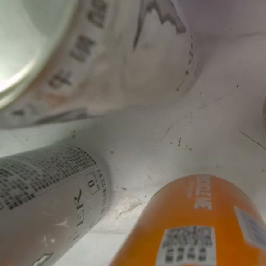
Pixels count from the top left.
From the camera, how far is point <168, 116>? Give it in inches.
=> 7.5 in
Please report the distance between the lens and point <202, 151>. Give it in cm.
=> 18.5 cm
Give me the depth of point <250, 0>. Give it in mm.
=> 167 mm
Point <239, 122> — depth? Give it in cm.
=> 17.6 cm
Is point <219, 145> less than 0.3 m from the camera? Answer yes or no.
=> yes
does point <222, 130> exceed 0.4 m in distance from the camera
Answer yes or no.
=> no
